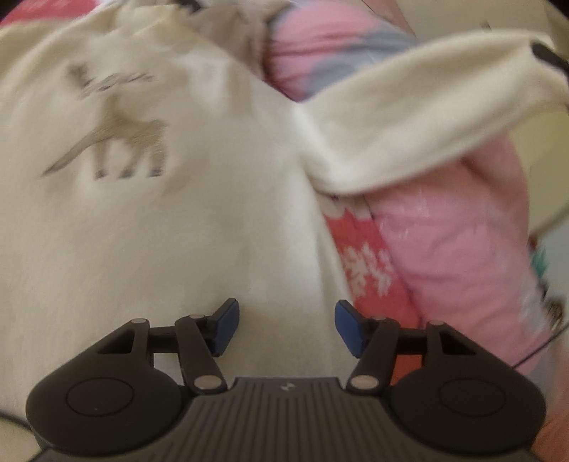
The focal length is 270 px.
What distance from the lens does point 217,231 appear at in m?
0.185

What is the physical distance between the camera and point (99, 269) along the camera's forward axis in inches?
4.83

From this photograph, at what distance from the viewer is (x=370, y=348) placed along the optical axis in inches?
3.03

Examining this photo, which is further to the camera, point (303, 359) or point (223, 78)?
point (223, 78)

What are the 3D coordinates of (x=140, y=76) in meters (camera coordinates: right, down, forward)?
(-0.151, -0.170, 0.207)

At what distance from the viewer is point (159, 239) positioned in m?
0.154

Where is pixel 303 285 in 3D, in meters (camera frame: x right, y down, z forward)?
(0.013, 0.034, 0.207)

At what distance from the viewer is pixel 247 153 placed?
0.828 ft

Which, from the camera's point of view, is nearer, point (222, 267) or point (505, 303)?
point (222, 267)

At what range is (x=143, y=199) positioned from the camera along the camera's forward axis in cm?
16.0

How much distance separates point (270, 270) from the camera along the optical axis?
198 millimetres

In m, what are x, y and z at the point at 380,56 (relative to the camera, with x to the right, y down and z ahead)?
(0.149, -0.297, 0.334)

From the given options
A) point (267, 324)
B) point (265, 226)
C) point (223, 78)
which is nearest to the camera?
point (267, 324)

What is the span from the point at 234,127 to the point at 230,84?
91mm

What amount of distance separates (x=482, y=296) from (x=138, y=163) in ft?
1.302

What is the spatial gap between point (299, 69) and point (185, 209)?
1.246ft

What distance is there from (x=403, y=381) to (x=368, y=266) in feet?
0.855

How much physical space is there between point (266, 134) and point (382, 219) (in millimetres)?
203

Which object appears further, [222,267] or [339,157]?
[339,157]

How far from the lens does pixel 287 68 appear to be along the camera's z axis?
423 mm

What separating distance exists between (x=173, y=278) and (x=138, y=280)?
0.071 ft

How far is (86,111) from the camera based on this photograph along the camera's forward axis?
0.156 metres

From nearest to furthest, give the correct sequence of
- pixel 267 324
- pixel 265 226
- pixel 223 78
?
pixel 267 324, pixel 265 226, pixel 223 78
